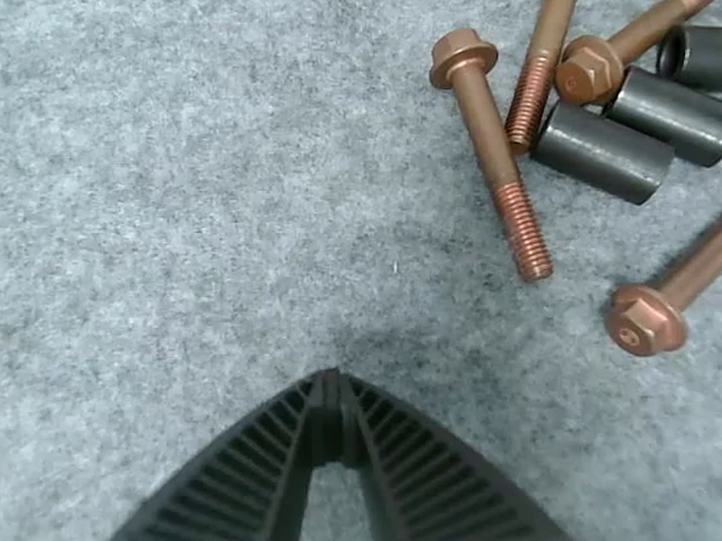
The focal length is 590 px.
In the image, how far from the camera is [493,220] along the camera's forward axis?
0.562 ft

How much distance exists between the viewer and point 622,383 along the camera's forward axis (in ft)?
0.515

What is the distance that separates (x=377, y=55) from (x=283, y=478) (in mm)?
138

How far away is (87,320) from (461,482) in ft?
0.371

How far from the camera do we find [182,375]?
157 mm

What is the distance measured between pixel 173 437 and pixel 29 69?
0.122m

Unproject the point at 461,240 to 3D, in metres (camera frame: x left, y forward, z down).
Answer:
(-0.029, 0.169, -0.009)

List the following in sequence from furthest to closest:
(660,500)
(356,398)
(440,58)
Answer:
(440,58) > (660,500) > (356,398)

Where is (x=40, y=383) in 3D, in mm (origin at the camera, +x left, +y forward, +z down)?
(83, 155, 29)

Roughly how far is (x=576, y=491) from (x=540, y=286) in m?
0.054

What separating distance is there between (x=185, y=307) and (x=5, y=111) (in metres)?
0.083

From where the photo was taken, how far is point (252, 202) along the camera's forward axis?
17.3cm

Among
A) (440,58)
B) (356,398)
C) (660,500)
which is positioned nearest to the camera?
(356,398)

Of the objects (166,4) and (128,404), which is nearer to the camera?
(128,404)

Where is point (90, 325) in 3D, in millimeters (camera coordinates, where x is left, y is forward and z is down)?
(72, 161, 15)

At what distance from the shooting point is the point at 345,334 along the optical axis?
16.1cm

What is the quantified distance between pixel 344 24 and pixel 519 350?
0.380 ft

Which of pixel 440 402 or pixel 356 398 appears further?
pixel 440 402

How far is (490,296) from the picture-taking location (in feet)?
0.538

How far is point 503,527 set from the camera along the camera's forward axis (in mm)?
84

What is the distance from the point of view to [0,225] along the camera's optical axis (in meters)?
0.169

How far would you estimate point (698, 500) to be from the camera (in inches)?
5.82

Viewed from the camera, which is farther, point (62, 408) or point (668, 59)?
point (668, 59)
